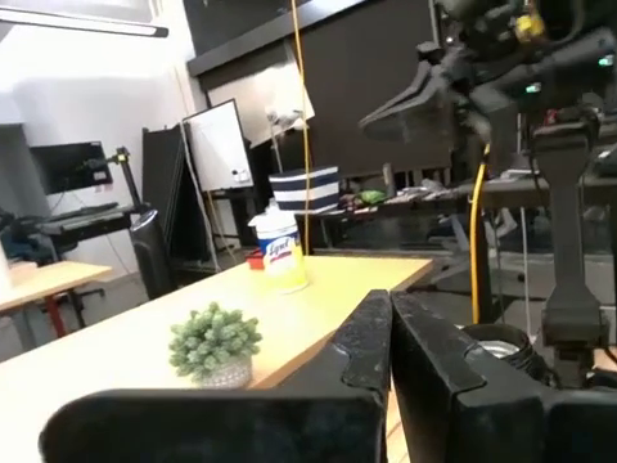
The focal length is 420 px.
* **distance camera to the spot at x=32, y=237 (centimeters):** 281.6
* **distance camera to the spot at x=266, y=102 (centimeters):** 406.0
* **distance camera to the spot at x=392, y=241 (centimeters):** 348.6
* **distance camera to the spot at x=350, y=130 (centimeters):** 360.7
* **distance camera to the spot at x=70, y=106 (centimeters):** 394.7
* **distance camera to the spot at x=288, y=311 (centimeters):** 99.2
